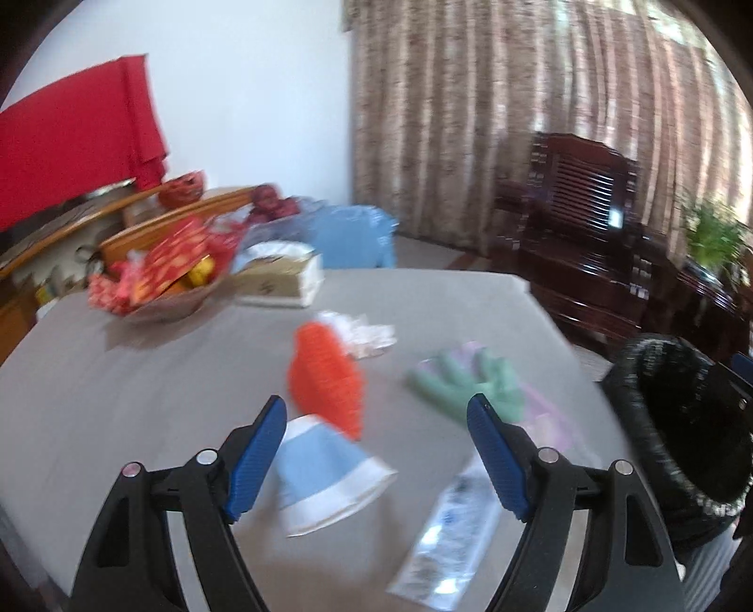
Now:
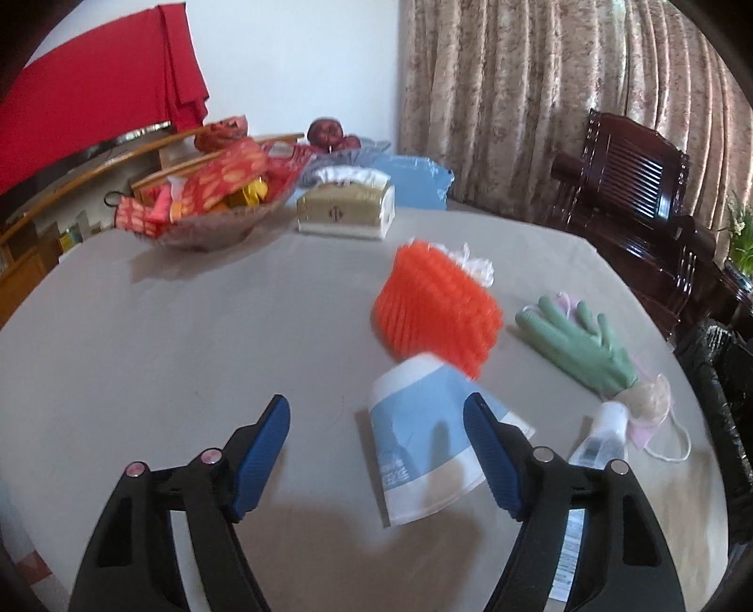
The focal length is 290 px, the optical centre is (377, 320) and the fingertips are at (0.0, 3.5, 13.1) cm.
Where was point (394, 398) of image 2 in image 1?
[284, 446]
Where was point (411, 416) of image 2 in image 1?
[294, 460]
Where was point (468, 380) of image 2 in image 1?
[338, 435]
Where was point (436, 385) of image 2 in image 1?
[311, 439]
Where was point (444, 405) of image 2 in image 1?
[317, 453]
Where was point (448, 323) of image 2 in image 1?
[320, 393]
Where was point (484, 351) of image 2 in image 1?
[353, 412]
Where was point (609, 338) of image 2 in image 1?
[504, 380]
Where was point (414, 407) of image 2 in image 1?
[296, 454]
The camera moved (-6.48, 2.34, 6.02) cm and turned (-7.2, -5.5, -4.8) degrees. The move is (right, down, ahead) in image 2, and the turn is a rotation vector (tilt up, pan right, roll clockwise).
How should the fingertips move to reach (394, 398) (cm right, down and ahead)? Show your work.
Match in image 1: (284, 446)
Lens distortion: too large to triangulate
Depth by eye ~ 14.0 cm
Right of the camera ~ 0.9 cm
Down from the camera ~ 3.9 cm
Offset = (right, down, depth) - fingertips = (0.9, 3.9, 14.0) - (0.0, 3.5, 13.1) = (0.9, 0.4, 0.9) cm
Between the fingers? maybe
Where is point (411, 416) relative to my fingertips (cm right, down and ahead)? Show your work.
Match in image 1: (294, 460)
Lens distortion: too large to triangulate
Depth by eye ~ 13.6 cm
Right of the camera ~ 1.7 cm
Down from the camera ~ 4.7 cm
Offset = (right, down, depth) - fingertips = (1.7, 4.7, 13.6) - (0.0, 3.5, 13.1) = (1.7, 1.2, 0.5) cm
Between the fingers? maybe
